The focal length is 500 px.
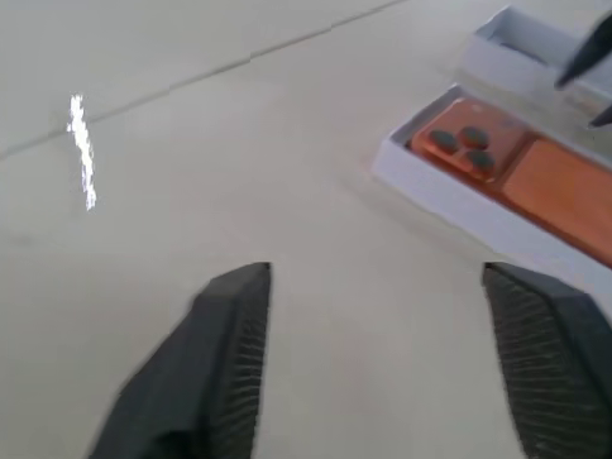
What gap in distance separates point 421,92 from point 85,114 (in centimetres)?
19.8

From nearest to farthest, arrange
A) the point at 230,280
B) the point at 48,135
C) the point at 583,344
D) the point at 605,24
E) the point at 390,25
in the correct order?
the point at 583,344, the point at 230,280, the point at 48,135, the point at 605,24, the point at 390,25

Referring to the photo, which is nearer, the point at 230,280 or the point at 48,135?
the point at 230,280

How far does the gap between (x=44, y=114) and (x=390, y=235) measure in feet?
0.54

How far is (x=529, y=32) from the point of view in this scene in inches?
16.20

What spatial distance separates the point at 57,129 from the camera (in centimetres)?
22.6

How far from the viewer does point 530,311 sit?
8.0 centimetres

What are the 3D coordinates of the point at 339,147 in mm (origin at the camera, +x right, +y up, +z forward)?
(18, 42, 259)

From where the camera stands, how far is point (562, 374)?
68 mm

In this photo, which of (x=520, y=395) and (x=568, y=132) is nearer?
(x=520, y=395)

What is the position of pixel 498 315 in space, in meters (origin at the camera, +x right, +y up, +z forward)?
(0.037, -0.017, 0.095)

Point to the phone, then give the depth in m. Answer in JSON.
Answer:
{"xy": [584, 200], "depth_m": 0.229}

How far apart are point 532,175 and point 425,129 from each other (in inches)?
2.20

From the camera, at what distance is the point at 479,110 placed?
263mm

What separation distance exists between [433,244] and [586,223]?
0.227 feet

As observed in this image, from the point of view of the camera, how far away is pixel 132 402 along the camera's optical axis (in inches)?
2.57

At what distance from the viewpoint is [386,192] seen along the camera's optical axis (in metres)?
0.24

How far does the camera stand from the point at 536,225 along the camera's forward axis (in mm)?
211
